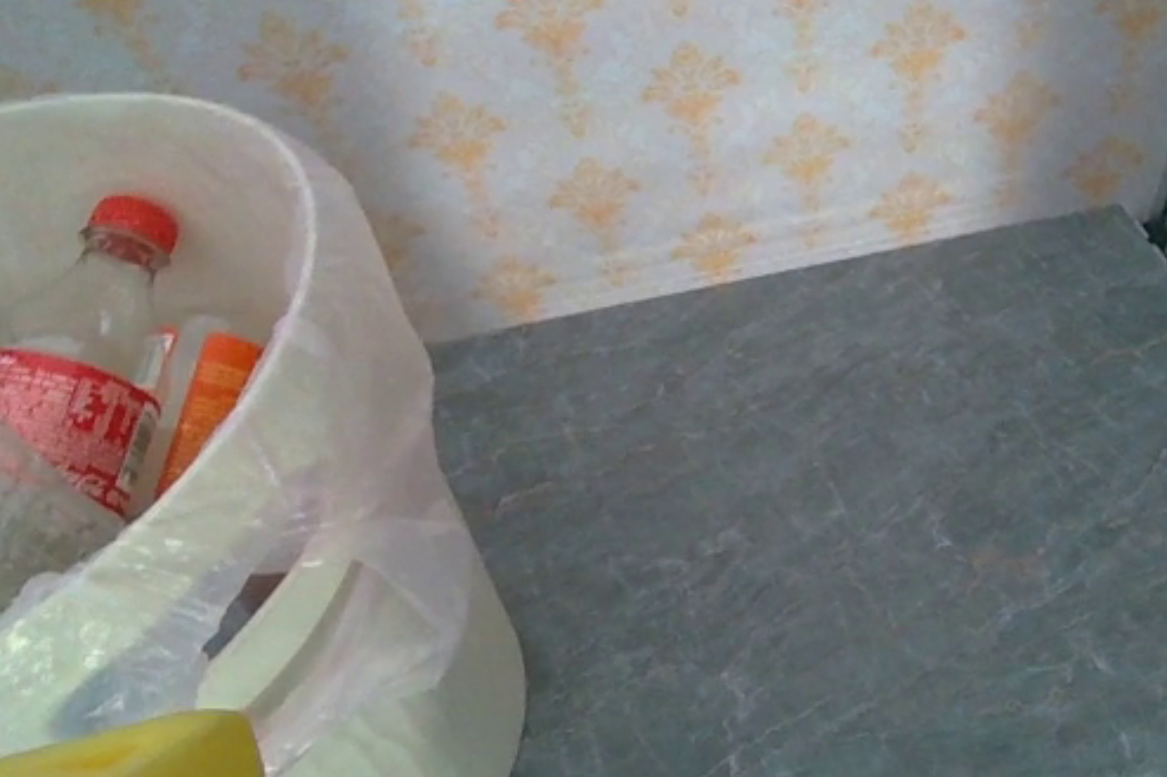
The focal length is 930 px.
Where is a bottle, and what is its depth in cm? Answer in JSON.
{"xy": [72, 371], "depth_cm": 32.0}
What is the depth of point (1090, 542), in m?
0.514
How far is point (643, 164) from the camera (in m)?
0.592
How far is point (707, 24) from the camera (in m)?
0.530
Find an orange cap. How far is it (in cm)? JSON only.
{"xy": [133, 216], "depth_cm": 36.5}
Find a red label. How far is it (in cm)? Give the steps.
Pixel: (81, 416)
Endpoints: (36, 450), (89, 366)
Span in the image = sqrt((89 - 36)**2 + (450 - 366)**2) = 99 px
Actual span ~ 3.4 cm
Distance from the camera = focal length * actual span / span in the image = 930 * 3.4 / 99 = 31.9 cm
